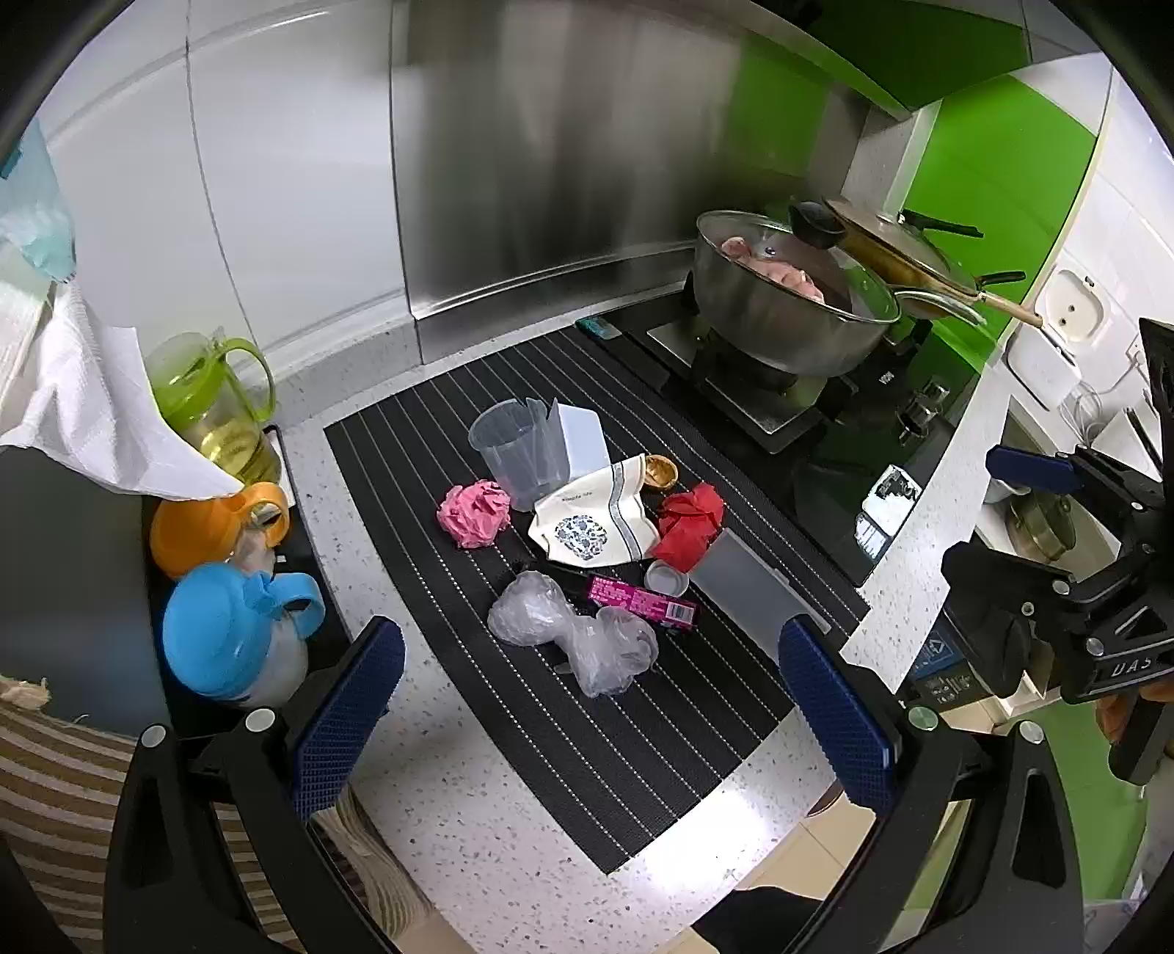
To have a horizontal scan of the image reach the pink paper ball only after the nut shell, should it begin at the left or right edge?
right
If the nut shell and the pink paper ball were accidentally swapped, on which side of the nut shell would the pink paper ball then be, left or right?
right
